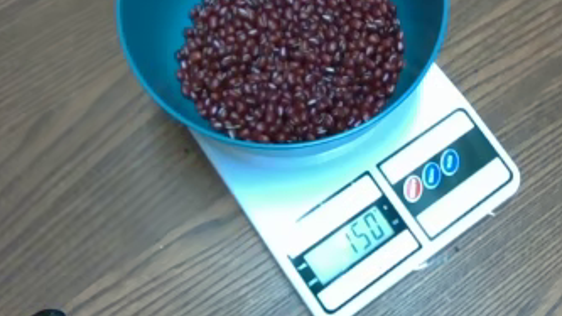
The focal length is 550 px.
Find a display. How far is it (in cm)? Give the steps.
Location: (367, 232)
Edge pixels: (312, 271), (385, 218)
Size in pixels = sqrt((385 - 312)**2 + (271 - 218)**2) = 90 px
True size ~ 5.2 cm
Distance from the camera = focal length * true size / size in pixels = 550 * 5.2 / 90 = 31.8 cm
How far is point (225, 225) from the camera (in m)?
0.34
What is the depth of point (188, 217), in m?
0.34
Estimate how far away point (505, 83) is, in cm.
37.5
